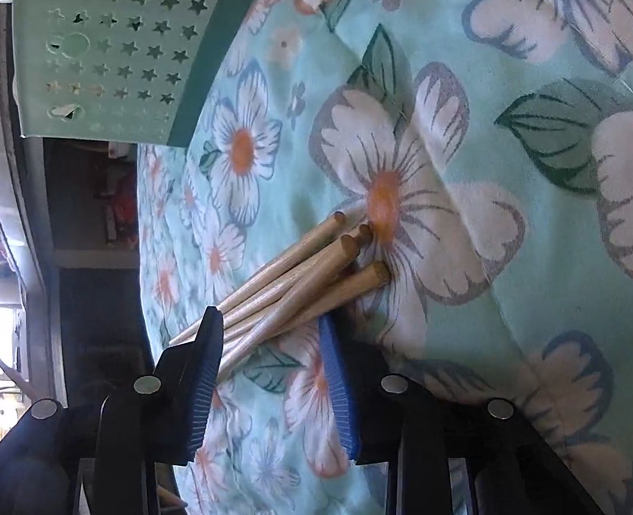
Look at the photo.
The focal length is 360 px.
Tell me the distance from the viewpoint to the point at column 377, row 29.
90mm.
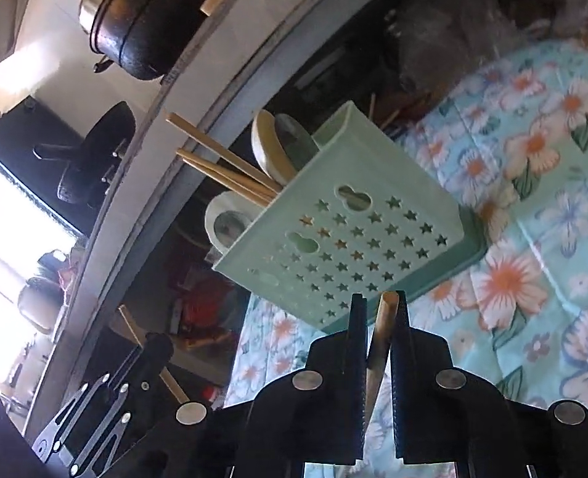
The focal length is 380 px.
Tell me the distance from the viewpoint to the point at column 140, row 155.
484mm.
